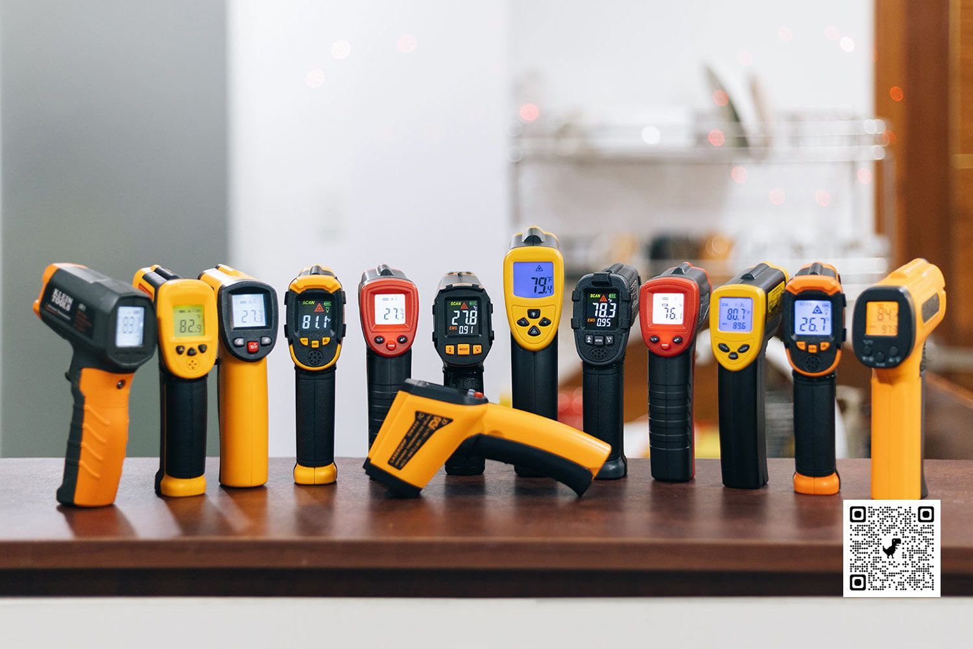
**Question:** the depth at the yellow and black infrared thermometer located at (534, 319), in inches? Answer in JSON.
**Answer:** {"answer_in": 37.6}

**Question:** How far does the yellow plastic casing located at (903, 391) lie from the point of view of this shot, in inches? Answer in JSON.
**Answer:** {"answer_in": 33.5}

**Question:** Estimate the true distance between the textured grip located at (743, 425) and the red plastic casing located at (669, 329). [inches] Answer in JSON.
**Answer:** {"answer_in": 3.3}

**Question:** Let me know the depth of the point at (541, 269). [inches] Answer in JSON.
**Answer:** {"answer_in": 37.5}

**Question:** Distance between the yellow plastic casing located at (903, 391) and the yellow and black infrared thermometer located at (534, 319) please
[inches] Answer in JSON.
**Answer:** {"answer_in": 10.2}

